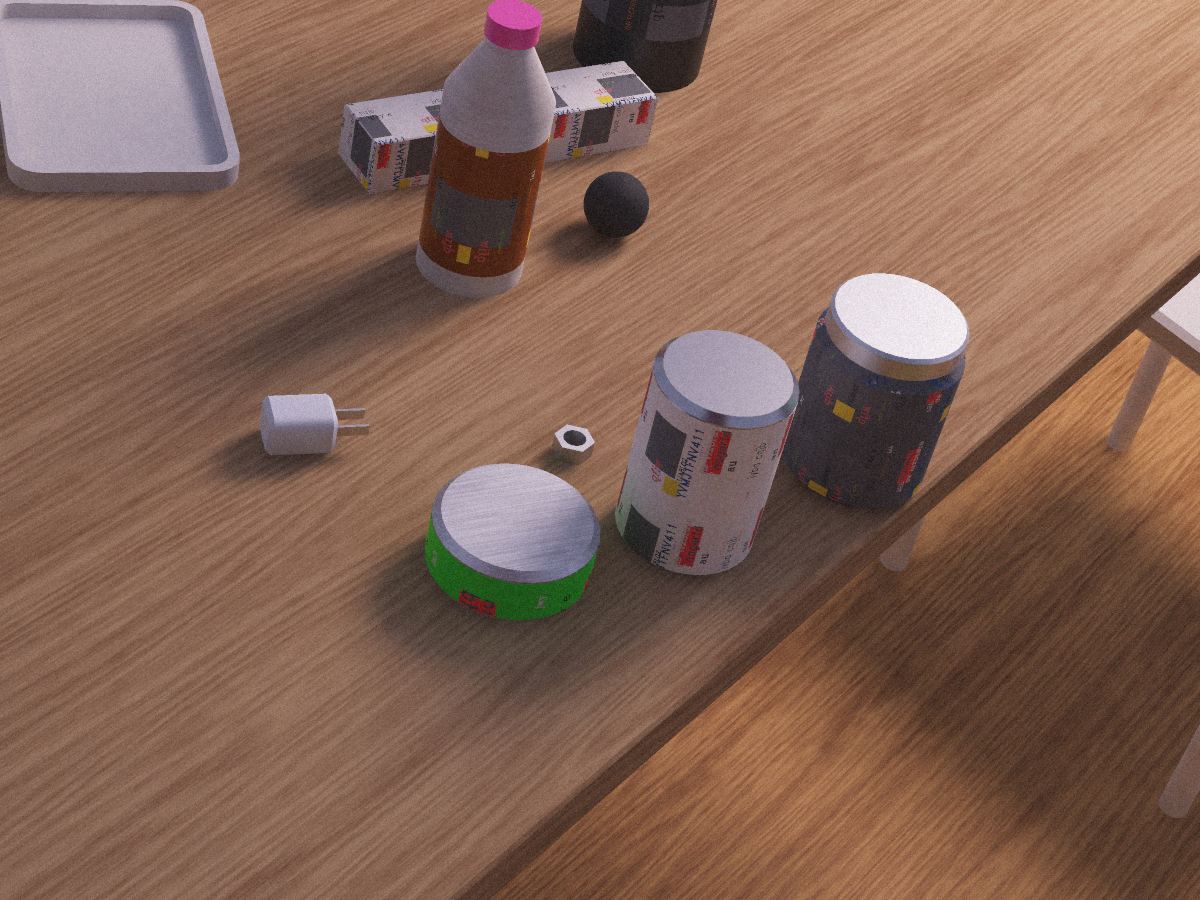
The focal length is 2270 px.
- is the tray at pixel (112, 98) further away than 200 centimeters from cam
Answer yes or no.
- no
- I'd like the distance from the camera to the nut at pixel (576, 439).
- approx. 123 centimeters
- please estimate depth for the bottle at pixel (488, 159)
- approx. 125 centimeters
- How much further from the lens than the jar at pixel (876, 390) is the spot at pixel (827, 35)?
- approx. 44 centimeters
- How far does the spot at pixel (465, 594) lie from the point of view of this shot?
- approx. 111 centimeters
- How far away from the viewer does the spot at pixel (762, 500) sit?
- approx. 115 centimeters
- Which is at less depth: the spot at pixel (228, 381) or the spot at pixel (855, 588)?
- the spot at pixel (228, 381)
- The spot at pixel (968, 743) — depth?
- approx. 218 centimeters
